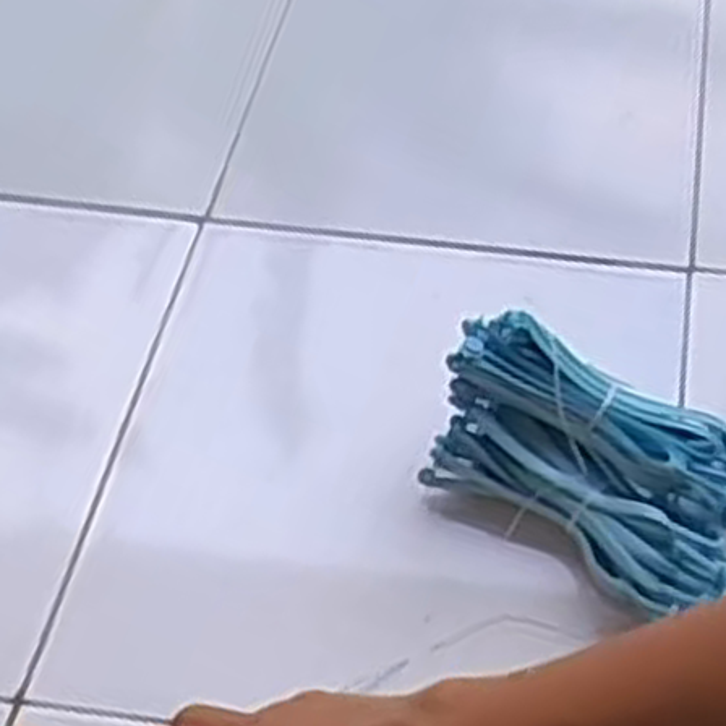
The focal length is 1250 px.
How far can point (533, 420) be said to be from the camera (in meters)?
0.81

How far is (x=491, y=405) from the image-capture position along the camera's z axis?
2.687ft

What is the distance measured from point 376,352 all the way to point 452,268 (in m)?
0.10

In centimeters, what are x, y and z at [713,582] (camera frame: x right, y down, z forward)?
(21.7, 13.6, 76.4)

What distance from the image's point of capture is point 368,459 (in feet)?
3.48

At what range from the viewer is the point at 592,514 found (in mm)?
791

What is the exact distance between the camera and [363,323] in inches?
39.94

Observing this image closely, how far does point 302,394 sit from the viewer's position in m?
1.04

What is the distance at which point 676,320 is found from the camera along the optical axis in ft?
3.16

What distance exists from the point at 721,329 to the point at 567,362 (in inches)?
8.28

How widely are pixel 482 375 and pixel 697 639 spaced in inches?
17.56

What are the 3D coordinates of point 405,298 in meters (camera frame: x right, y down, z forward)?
(0.036, -0.052, 1.004)

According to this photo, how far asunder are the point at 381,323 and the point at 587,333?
6.55 inches

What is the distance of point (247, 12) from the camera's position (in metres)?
1.53

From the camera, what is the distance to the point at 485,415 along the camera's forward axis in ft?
2.69

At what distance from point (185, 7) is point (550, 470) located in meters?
0.92

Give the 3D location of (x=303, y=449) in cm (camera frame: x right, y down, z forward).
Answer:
(-4.6, 7.0, 105.3)
